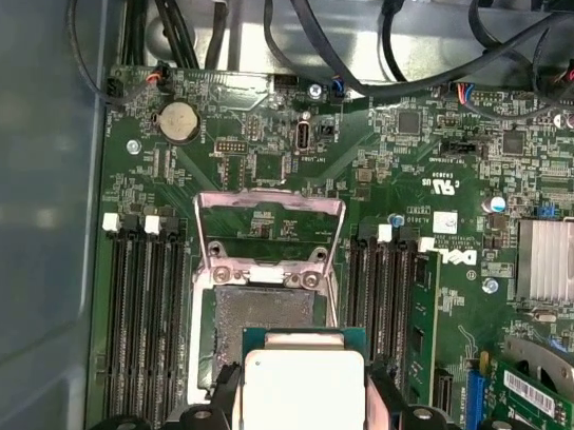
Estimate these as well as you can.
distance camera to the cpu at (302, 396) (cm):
14.8
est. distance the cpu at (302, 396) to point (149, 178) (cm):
13.6
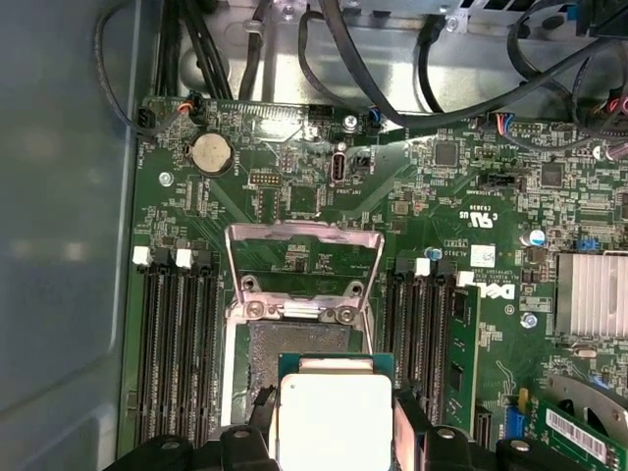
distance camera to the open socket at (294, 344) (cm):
19.8
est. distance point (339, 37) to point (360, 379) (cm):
13.0
